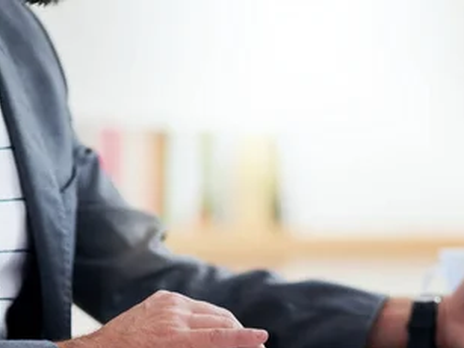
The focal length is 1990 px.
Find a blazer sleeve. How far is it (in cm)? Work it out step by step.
Pixel: (153, 267)
Opposite edges: (77, 230), (368, 336)
Size in pixels = √((368 − 77)² + (336 − 230)²) = 310 px
Physical size ≈ 27.4 cm
Distance = focal length × physical size ÷ size in pixels = 1990 × 27.4 ÷ 310 = 175.9 cm
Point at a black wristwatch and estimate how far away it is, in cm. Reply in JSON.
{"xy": [423, 326], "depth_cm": 169.1}
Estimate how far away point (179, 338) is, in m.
1.46
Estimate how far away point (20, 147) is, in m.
1.65
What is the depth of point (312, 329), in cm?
171.0
